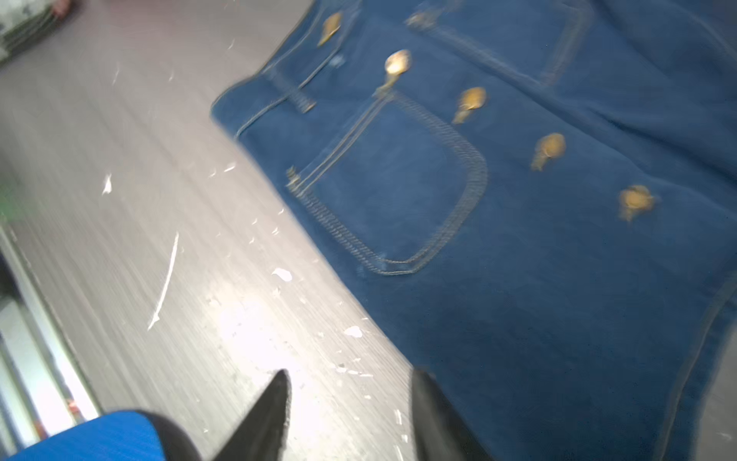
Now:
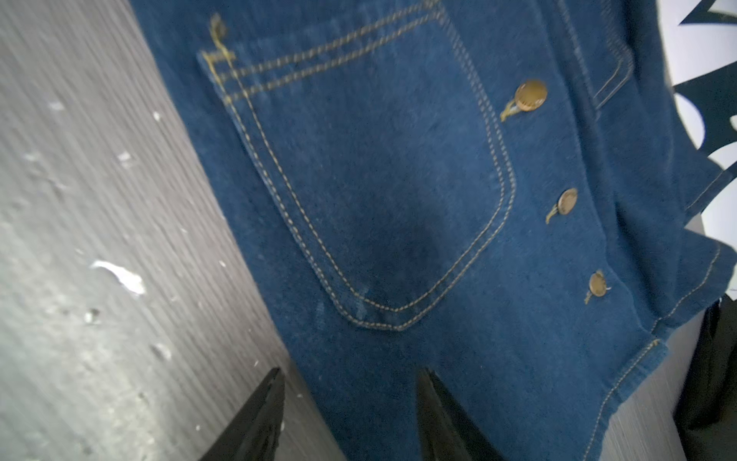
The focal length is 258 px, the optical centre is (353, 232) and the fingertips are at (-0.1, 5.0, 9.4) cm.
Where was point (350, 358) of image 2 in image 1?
[384, 292]
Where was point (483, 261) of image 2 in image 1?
[475, 218]
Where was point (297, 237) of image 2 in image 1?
[339, 239]
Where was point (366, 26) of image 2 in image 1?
[349, 131]
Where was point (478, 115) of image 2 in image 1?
[433, 132]
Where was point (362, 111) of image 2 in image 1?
[359, 168]
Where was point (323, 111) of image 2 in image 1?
[340, 178]
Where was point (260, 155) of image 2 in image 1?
[318, 209]
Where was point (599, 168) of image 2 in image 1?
[566, 111]
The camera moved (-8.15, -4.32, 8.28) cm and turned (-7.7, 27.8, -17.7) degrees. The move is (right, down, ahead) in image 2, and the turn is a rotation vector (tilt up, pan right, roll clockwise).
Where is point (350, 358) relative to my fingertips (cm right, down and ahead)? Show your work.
Match in image 1: (384, 292)
Lens distortion: small
With the camera's turn undone = (384, 292) rotated by (7.7, -27.8, 17.7) degrees = (241, 246)
Parallax in y = 246 − 358 = -112 px
Pixels from centre = 246 − 232 = 14 px
Depth = (focal length × move down − pixels from centre × move ahead) / parallax = (258 × (-4.32) − 14 × 8.28) / (-112) = (-1114.56 − 115.92) / (-112) = -1230.48 / (-112) = 11.0 cm
Right of the camera ≈ -0.1 cm
Down from the camera ≈ 5.0 cm
From the fingertips = (right, down, depth) − fingertips = (-0.1, 5.0, 11.0) − (-0.1, 5.0, 9.4) = (0.0, 0.0, 1.6) cm
Between the fingers? maybe
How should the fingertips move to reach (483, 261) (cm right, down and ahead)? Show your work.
Match in image 1: (475, 218)
Lens distortion: small
With the camera's turn undone = (475, 218) rotated by (7.7, -27.8, 17.7) degrees = (348, 202)
Parallax in x = 348 − 483 = -135 px
Pixels from centre = 348 − 353 = -5 px
Depth = (focal length × move right − pixels from centre × move ahead) / parallax = (258 × (-8.15) − (-5) × 8.28) / (-135) = (-2102.7 − (-41.4)) / (-135) = -2061.3 / (-135) = 15.3 cm
Right of the camera = (x − centre x) × depth / focal length = (483 − 353) × 15.3 / 258 = 7.7 cm
Down from the camera = (y − centre y) × depth / focal length = (261 − 232) × 15.3 / 258 = 1.7 cm
From the fingertips = (right, down, depth) − fingertips = (7.7, 1.7, 15.3) − (-0.1, 5.0, 9.4) = (7.8, -3.3, 5.9) cm
Between the fingers? no
